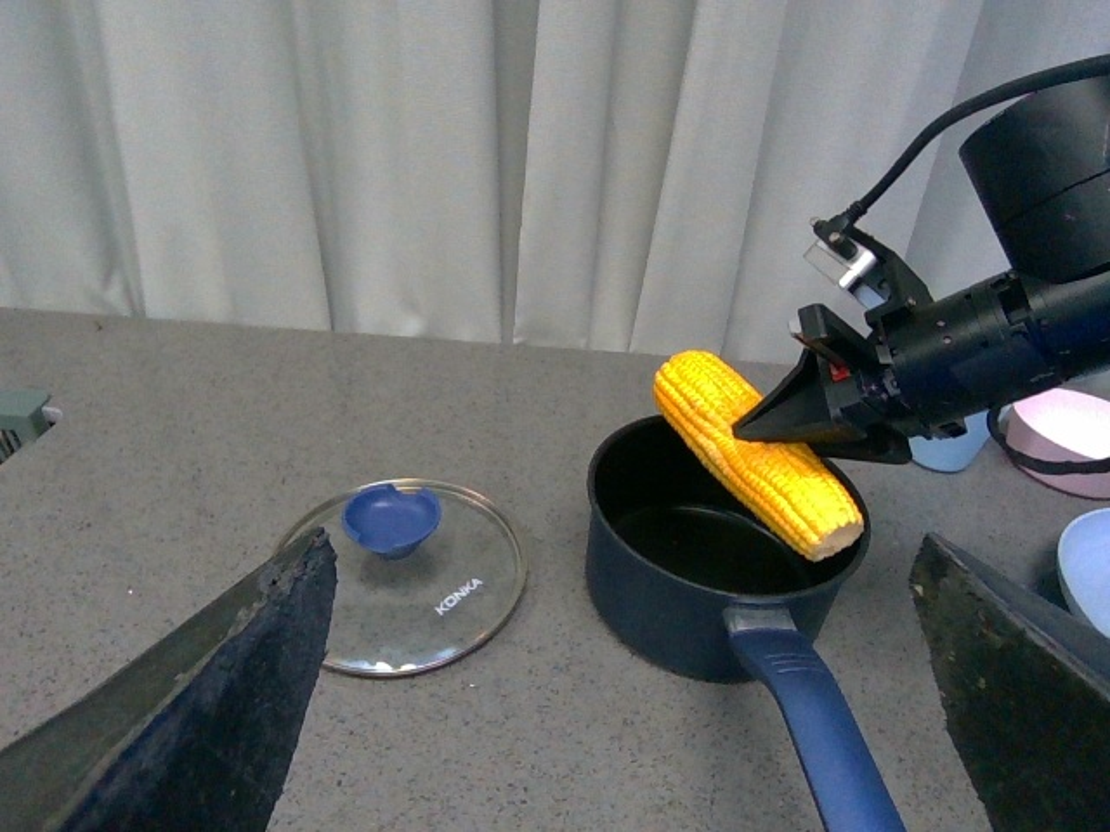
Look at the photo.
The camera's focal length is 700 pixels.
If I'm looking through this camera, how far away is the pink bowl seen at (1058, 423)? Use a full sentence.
Measured from the camera, the pink bowl seen at (1058, 423) is 635 millimeters away.
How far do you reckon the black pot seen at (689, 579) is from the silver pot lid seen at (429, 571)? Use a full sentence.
The real-world distance between the black pot seen at (689, 579) and the silver pot lid seen at (429, 571) is approximately 175 millimeters.
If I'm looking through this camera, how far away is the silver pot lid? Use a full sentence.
The silver pot lid is at a depth of 465 millimeters.
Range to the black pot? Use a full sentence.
The distance from the camera to the black pot comes out to 468 millimeters.
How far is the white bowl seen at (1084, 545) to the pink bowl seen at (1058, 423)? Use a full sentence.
The distance of the white bowl seen at (1084, 545) from the pink bowl seen at (1058, 423) is about 180 millimeters.
